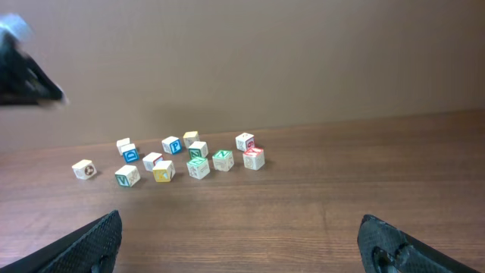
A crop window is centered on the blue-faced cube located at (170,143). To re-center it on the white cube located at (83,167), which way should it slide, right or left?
left
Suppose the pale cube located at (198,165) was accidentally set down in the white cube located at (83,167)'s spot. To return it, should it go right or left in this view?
right
